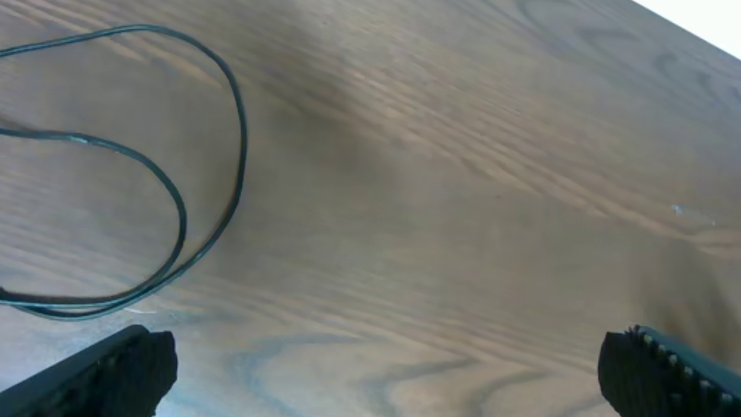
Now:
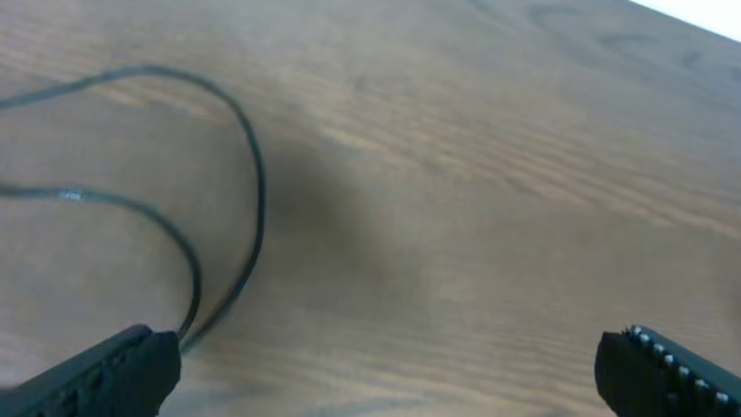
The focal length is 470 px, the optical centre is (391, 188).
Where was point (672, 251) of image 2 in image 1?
[597, 240]
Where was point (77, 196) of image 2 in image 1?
[83, 141]
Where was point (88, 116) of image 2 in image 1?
[95, 66]
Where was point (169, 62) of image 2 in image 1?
[170, 20]
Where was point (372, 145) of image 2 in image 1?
[347, 117]
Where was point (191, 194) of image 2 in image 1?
[182, 147]
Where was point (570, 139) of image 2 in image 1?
[529, 128]
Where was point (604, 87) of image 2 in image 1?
[573, 81]
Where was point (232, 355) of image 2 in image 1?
[207, 287]
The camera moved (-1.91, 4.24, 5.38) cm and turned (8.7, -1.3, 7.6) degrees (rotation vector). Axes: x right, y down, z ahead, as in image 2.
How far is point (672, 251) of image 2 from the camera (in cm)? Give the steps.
In image 1: (597, 240)
Lens distortion: small
With the camera's turn undone = (597, 240) rotated by (-8.7, 1.3, -7.6) degrees = (625, 285)
Disparity in x = 625 - 672 = -47 px
Pixels from centre = 625 - 391 = 234 px
Depth = (focal length · move right - pixels from centre · move ahead) / disparity = (470 · (-1.91) - 234 · 5.38) / (-47) = (-897.7 - 1258.92) / (-47) = -2156.62 / (-47) = 45.9 cm
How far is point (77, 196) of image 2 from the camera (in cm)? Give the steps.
In image 1: (83, 141)
Lens distortion: small
With the camera's turn undone = (83, 141) rotated by (-8.7, 1.3, -7.6) degrees = (98, 252)
Disparity in y = 252 - 196 = 56 px
Pixels from centre = 252 - 188 = 64 px
Depth = (focal length · move down - pixels from centre · move ahead) / disparity = (470 · 4.24 - 64 · 5.38) / 56 = (1992.8 - 344.32) / 56 = 1648.48 / 56 = 29.4 cm
